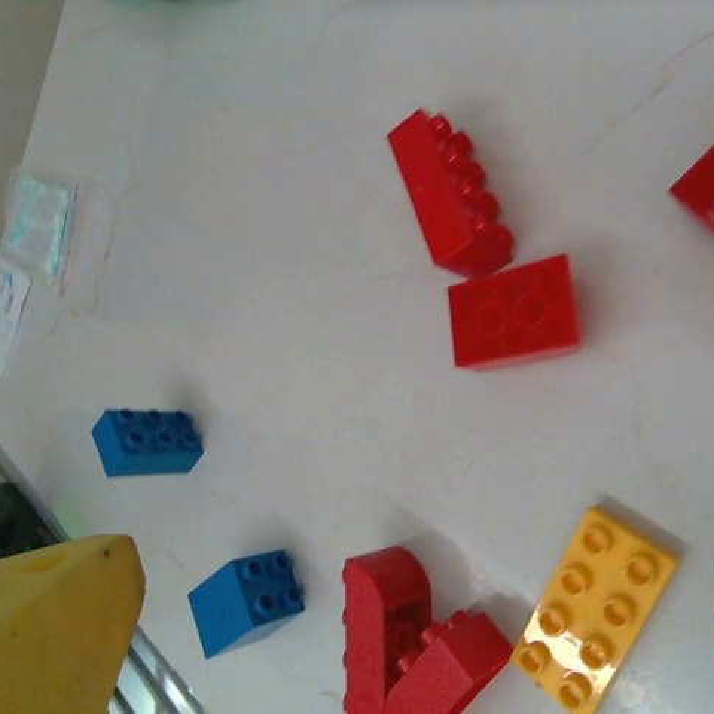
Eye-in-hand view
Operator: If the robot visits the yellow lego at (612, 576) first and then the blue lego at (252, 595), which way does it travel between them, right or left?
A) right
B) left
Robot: B
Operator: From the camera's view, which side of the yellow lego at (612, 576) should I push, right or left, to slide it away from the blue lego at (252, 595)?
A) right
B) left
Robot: B
